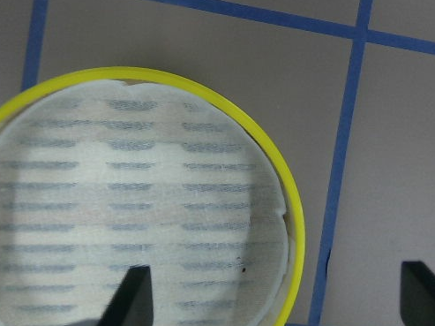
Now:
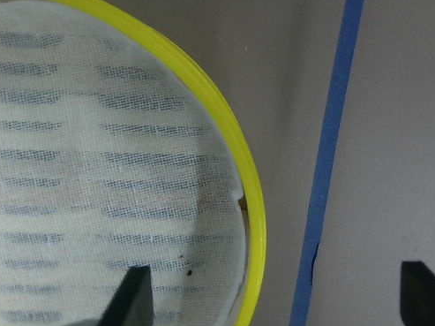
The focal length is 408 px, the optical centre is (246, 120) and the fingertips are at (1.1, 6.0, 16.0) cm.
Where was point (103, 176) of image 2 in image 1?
[184, 200]
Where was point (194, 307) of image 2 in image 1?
[247, 295]
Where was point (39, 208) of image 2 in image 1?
[137, 225]
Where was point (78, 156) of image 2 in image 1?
[167, 187]
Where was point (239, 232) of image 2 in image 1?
[281, 239]
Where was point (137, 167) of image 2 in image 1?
[208, 193]
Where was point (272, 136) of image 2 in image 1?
[296, 169]
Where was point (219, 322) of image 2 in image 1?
[266, 306]
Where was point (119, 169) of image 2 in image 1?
[195, 195]
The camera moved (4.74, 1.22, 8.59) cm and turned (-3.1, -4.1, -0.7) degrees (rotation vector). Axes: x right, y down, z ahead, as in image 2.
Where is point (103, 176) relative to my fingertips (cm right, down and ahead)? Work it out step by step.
Same point in image 1: (184, 200)
Lens distortion: small
Without the rotation = (184, 200) rotated by (3.1, 4.1, 0.7) degrees = (213, 176)
Disparity in x = 213 − 103 = 110 px
Pixels from centre = 213 − 246 = -33 px
Depth = (focal length × move right − pixels from centre × move ahead) ÷ disparity = (408 × 4.74 − (-33) × 8.59) ÷ 110 = (1933.92 − (-283.47)) ÷ 110 = 2217.39 ÷ 110 = 20.2 cm
Right of the camera = (x − centre x) × depth ÷ focal length = (103 − 246) × 20.2 ÷ 408 = -7.1 cm
Down from the camera = (y − centre y) × depth ÷ focal length = (176 − 120) × 20.2 ÷ 408 = 2.8 cm
From the fingertips = (right, down, depth) − fingertips = (-7.1, 2.8, 20.2) − (1.1, 6.0, 16.0) = (-8.2, -3.2, 4.2) cm
Between the fingers? no
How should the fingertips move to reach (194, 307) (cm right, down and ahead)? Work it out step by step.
Same point in image 1: (247, 295)
Lens distortion: small
Without the rotation = (247, 295) rotated by (3.1, 4.1, 0.7) degrees = (274, 270)
Disparity in x = 274 − 194 = 80 px
Pixels from centre = 274 − 246 = 28 px
Depth = (focal length × move right − pixels from centre × move ahead) ÷ disparity = (408 × 4.74 − 28 × 8.59) ÷ 80 = (1933.92 − 240.52) ÷ 80 = 1693.4 ÷ 80 = 21.2 cm
Right of the camera = (x − centre x) × depth ÷ focal length = (194 − 246) × 21.2 ÷ 408 = -2.7 cm
Down from the camera = (y − centre y) × depth ÷ focal length = (307 − 120) × 21.2 ÷ 408 = 9.7 cm
From the fingertips = (right, down, depth) − fingertips = (-2.7, 9.7, 21.2) − (1.1, 6.0, 16.0) = (-3.8, 3.7, 5.2) cm
Between the fingers? no
